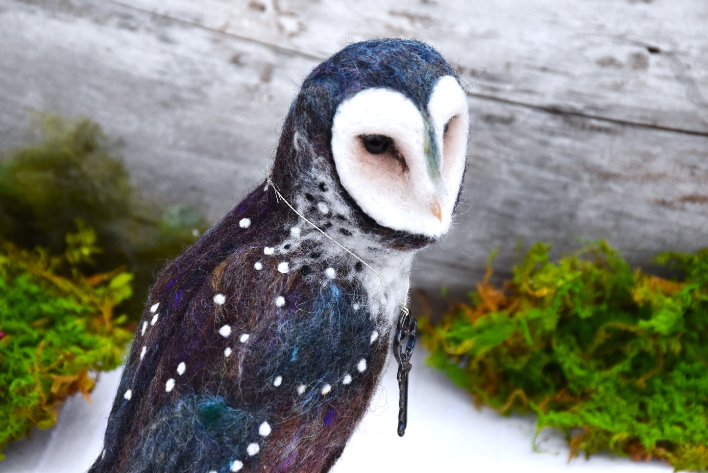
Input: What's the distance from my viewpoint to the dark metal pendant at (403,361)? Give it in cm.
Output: 21.2
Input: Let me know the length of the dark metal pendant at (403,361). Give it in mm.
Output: 30
